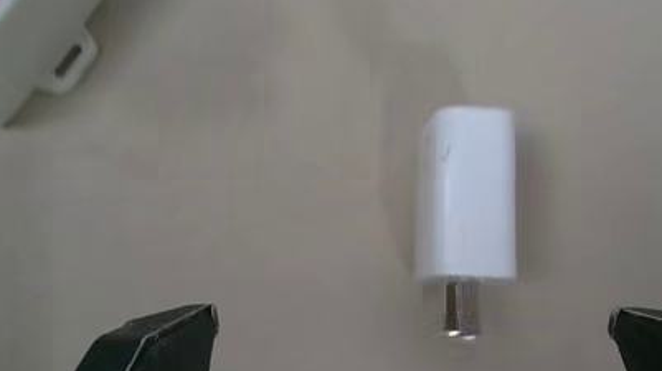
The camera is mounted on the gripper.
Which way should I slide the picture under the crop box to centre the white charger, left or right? left
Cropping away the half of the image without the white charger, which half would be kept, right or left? right
